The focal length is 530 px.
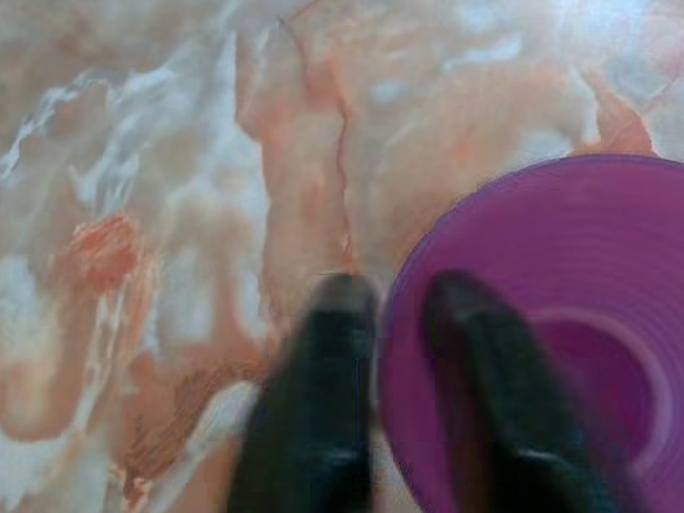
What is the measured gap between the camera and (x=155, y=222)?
0.754 ft

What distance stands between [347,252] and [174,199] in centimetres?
8.7

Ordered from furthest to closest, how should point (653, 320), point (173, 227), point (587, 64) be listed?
point (173, 227) → point (587, 64) → point (653, 320)

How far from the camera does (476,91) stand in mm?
197

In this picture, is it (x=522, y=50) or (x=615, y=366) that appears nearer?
(x=615, y=366)

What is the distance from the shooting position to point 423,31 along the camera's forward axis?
0.21 meters

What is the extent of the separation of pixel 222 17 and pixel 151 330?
15.7 centimetres

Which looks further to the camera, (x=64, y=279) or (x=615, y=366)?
(x=64, y=279)

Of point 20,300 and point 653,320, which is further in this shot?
point 20,300

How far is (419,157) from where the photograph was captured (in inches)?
7.74

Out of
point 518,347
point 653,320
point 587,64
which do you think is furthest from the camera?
point 587,64

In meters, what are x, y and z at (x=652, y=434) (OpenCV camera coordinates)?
(0.077, 0.044, 0.128)

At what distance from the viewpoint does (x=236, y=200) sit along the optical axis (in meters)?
0.22

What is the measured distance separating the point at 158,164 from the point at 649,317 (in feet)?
0.67

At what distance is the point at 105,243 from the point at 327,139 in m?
0.11

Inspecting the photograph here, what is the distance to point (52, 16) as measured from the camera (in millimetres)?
313

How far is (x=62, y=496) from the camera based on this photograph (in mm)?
201

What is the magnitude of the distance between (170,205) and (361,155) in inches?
3.45

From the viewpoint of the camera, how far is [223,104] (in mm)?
240

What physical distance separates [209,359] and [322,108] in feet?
0.36

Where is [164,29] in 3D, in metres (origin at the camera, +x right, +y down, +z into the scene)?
(-0.092, -0.118, 0.273)

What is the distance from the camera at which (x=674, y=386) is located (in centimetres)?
12.6

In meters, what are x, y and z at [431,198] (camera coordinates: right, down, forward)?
(0.032, -0.021, 0.189)
